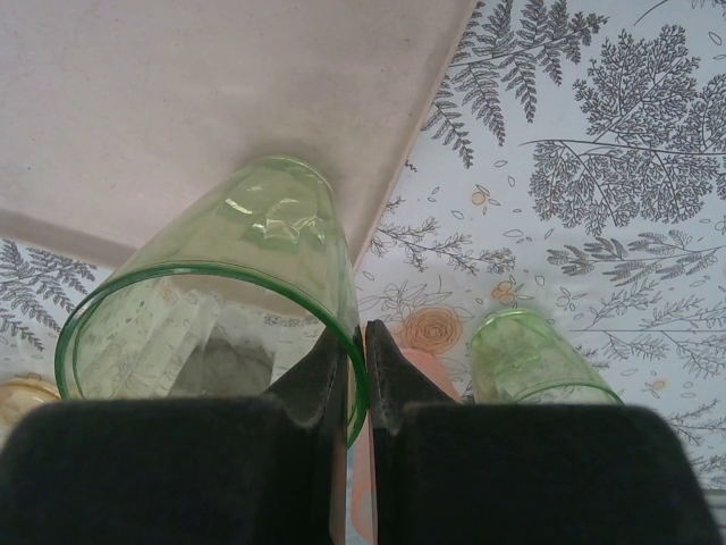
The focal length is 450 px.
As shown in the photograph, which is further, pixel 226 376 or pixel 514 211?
pixel 514 211

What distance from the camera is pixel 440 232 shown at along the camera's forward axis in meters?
0.256

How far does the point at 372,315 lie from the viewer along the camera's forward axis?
0.925 ft

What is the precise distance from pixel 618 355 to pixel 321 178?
9.39 inches

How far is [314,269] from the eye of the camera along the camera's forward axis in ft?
0.416

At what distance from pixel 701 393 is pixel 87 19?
1.463 feet

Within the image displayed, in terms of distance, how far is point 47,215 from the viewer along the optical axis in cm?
23.8

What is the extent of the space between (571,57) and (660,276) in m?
0.151

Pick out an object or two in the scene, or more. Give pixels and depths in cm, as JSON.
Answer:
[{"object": "pale pink tray", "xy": [171, 102], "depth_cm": 21.3}]

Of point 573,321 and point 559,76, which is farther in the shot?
point 573,321

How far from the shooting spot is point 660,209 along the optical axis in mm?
255

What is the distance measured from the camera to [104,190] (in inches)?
9.17

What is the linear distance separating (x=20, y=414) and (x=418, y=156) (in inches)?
12.44

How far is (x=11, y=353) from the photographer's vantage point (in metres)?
0.286

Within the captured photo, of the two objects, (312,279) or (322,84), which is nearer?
(312,279)

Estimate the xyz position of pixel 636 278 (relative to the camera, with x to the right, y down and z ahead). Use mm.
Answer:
(170, 5, 278)

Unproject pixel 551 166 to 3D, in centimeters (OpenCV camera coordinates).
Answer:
(10.1, -5.6, 24.0)

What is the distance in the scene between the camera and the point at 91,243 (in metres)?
0.248
